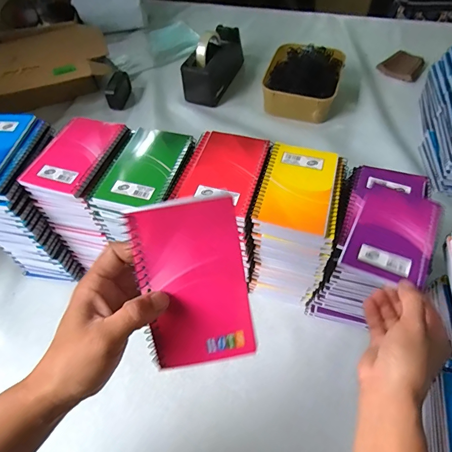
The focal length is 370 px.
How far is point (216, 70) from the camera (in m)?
0.836
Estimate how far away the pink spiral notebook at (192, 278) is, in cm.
28.1
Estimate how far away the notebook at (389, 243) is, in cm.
40.3
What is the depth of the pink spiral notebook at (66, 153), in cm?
47.5
